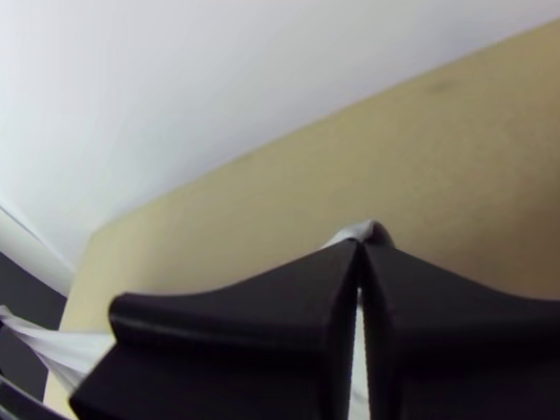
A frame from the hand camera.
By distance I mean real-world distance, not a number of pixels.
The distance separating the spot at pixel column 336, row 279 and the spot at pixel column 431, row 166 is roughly 28 centimetres.
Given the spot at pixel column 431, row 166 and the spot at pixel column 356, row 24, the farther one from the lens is the spot at pixel column 356, row 24.
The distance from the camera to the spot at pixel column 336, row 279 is 7 centimetres.
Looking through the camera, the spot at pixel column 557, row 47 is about 27 centimetres away.
